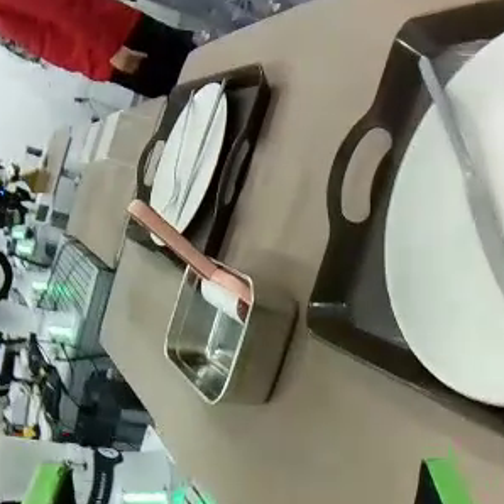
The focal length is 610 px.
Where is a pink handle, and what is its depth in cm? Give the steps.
Pixel: (144, 215)
Endpoints: (129, 205), (251, 301)
Span in pixels = sqrt((251 - 129)^2 + (301 - 205)^2) = 155 px
Real span ≈ 14.6 cm
Depth = focal length * real span / span in pixels = 610 * 14.6 / 155 = 57.5 cm
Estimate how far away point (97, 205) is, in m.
2.391
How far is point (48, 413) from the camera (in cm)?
209.7
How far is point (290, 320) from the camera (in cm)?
57.8
